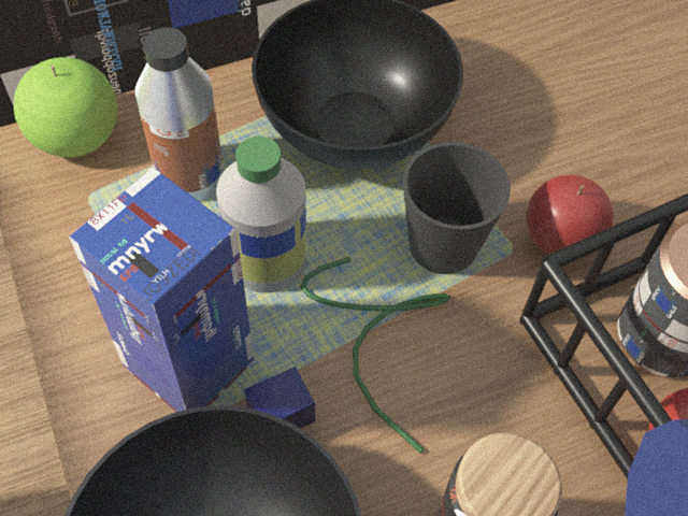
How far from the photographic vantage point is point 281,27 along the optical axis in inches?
30.38

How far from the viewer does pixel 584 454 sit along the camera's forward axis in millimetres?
646

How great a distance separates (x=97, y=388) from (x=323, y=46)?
1.165 feet

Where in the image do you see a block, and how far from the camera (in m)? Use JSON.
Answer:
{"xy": [283, 398], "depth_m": 0.626}

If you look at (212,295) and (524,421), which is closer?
(212,295)

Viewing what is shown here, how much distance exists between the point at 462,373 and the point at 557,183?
16.4cm

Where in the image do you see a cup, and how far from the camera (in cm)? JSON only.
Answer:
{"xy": [455, 200], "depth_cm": 72.9}

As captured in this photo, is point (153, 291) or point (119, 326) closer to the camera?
point (153, 291)

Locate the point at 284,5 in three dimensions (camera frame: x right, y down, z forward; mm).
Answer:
(-76, -321, 1163)

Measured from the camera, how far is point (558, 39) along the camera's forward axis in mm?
863

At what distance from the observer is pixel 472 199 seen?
2.357 feet

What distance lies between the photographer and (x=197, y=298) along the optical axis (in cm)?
53.8

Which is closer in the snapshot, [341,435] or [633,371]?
[633,371]

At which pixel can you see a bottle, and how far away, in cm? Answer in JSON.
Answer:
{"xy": [266, 214], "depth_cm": 62.7}

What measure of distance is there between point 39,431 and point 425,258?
0.946 metres

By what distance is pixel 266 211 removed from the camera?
24.64 inches

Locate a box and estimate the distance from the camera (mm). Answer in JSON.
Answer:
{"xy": [169, 290], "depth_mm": 505}

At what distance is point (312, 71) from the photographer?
2.653ft

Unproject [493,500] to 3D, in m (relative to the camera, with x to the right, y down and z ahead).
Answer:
(0.083, 0.134, 0.503)

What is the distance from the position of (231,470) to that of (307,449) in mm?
63

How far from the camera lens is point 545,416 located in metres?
0.660
